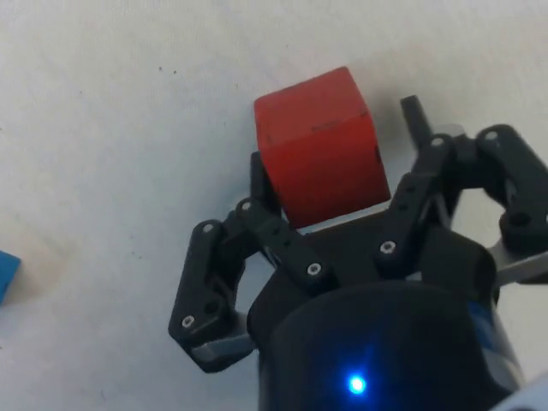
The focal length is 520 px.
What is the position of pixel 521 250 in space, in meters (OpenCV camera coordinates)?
(0.069, 0.010, 0.149)

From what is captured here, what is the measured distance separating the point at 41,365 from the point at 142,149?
19.4 centimetres

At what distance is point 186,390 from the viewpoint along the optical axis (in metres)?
0.399

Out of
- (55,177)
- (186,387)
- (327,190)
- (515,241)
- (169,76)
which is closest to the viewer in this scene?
(515,241)

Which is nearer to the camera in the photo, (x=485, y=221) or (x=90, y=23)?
(x=90, y=23)

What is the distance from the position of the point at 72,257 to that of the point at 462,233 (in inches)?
9.30

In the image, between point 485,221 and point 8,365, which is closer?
point 485,221

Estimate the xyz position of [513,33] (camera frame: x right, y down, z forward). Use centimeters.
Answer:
(11.2, -8.6, 24.8)

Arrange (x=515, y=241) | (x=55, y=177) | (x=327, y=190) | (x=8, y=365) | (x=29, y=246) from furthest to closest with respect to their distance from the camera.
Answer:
1. (x=8, y=365)
2. (x=29, y=246)
3. (x=55, y=177)
4. (x=327, y=190)
5. (x=515, y=241)

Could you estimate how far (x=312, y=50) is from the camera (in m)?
0.245

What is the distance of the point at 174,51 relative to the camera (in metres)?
0.241

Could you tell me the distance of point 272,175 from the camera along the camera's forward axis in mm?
220

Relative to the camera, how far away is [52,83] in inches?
9.67

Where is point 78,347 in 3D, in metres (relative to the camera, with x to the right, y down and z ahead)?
(-0.135, 0.090, 0.358)

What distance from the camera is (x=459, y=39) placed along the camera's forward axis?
0.248 meters

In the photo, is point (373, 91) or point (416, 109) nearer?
point (416, 109)

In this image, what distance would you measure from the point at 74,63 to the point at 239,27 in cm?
7.8

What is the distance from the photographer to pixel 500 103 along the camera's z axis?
27.0 cm

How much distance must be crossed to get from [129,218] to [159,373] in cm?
14.4

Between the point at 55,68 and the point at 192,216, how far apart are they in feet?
0.339

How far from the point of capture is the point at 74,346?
35.8 centimetres

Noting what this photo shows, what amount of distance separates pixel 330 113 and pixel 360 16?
2.08 inches

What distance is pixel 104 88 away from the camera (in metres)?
0.249
